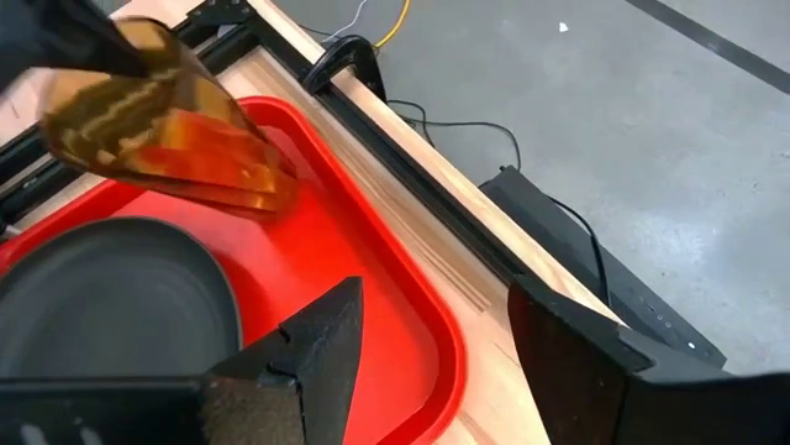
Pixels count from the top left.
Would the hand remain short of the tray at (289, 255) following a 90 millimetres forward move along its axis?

yes

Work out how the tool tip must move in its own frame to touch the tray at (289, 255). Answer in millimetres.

It's 109 millimetres to the left, 94 millimetres down and 225 millimetres forward in the gripper's frame.

